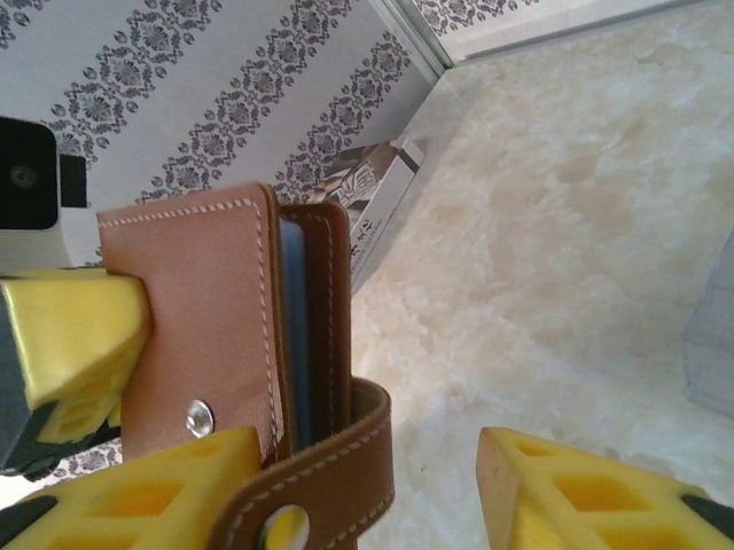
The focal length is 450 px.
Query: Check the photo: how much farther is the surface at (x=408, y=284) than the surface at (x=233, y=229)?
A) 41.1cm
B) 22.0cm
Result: A
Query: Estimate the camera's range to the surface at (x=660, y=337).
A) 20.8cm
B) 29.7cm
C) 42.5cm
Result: B
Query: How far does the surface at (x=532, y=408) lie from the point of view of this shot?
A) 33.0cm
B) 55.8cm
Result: A
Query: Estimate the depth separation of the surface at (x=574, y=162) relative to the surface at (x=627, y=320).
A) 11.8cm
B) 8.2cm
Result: A
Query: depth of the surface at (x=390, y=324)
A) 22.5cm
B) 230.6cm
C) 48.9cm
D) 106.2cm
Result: C
